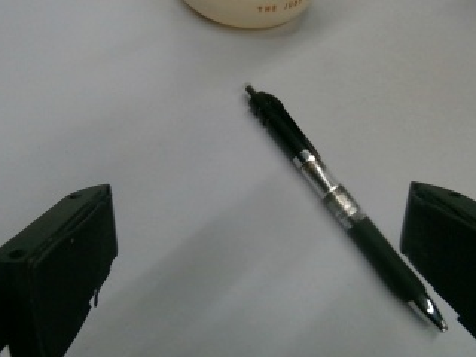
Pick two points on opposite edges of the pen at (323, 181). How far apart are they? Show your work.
Actual span ≈ 14.5 cm
Edge pixels: (248, 85), (437, 326)
Span in pixels = √((437 − 248)² + (326 − 85)²) = 306 px
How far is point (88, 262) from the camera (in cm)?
7.7
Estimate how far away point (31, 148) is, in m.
0.161
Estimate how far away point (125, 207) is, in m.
0.151
